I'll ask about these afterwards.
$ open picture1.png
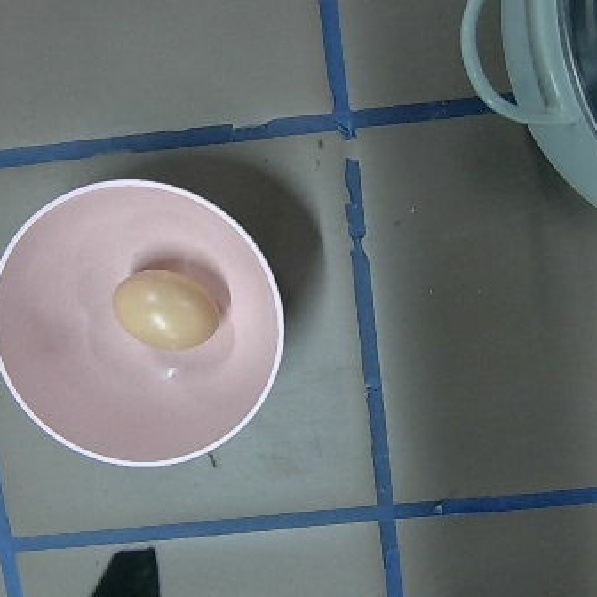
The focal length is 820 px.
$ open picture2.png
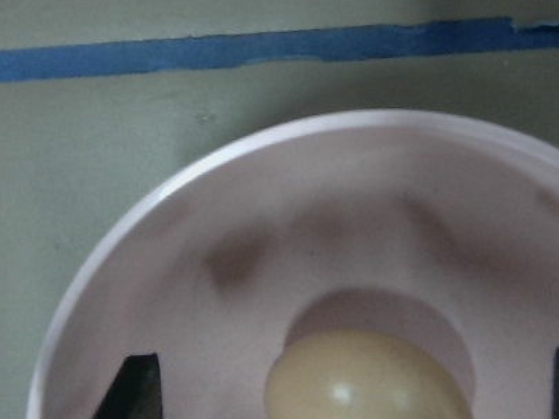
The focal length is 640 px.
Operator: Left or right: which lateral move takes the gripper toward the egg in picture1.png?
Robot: left
